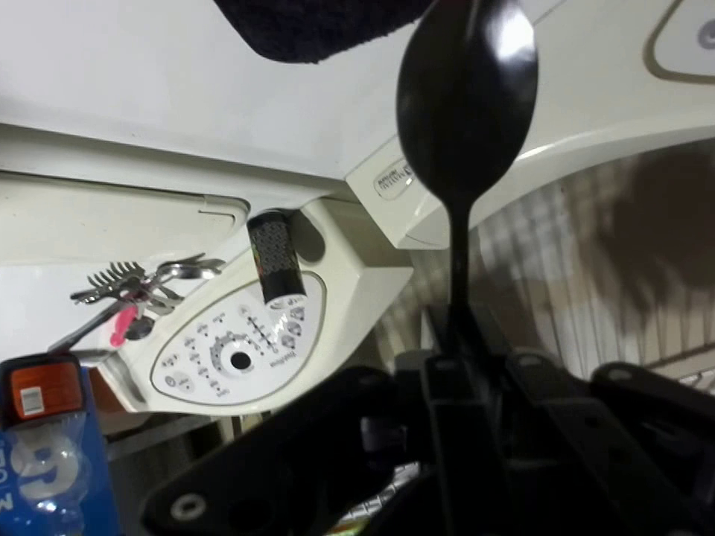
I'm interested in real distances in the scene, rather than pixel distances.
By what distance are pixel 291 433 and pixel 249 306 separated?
0.546 meters

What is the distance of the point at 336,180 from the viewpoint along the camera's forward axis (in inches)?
20.87

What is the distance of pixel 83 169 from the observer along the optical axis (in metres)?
0.378

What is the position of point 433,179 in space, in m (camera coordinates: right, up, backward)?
(0.022, 0.025, -0.155)

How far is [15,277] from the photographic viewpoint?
484 millimetres

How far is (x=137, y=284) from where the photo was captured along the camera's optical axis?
1.904 ft

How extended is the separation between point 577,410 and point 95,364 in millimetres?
849

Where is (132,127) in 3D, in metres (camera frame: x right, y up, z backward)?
(-0.147, 0.092, -0.359)

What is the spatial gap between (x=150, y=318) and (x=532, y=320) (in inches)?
20.71

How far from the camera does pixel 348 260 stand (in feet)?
1.817

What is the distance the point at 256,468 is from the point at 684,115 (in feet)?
1.326

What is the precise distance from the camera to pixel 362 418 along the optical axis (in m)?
0.109

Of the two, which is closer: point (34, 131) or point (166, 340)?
point (34, 131)

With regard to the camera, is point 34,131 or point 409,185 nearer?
point 34,131

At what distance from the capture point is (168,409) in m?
0.786

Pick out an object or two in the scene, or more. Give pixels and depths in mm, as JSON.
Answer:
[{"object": "dark spoon", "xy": [465, 141], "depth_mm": 150}]

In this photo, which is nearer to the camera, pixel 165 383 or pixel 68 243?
pixel 68 243

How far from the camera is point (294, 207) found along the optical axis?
1.798ft
